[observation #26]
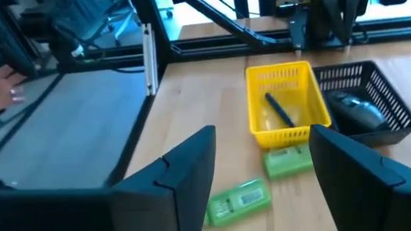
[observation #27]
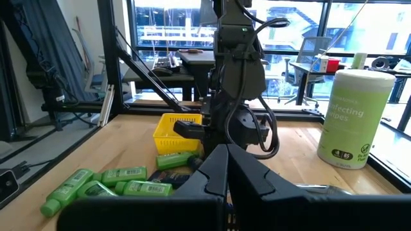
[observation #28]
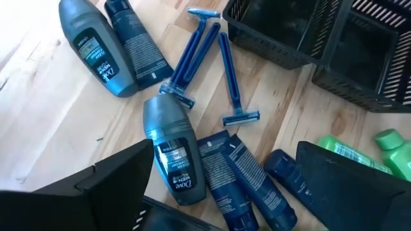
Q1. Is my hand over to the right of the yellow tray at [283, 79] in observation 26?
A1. Nope

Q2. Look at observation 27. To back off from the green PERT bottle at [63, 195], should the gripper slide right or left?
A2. Right

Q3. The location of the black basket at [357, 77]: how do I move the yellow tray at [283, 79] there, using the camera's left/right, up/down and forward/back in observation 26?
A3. Right: 0.130 meters, then up: 0.002 meters, then back: 0.019 meters

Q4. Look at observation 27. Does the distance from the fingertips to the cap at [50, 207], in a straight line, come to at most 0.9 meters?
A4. Yep

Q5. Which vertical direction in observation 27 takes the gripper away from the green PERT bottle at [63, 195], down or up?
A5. Up

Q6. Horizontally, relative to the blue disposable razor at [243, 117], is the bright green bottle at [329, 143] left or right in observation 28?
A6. Right

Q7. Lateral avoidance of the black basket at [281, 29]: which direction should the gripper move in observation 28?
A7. Left

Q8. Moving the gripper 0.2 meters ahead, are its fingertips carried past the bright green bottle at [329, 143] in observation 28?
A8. Yep

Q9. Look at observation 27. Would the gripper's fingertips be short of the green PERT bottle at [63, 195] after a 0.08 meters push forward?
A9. Yep

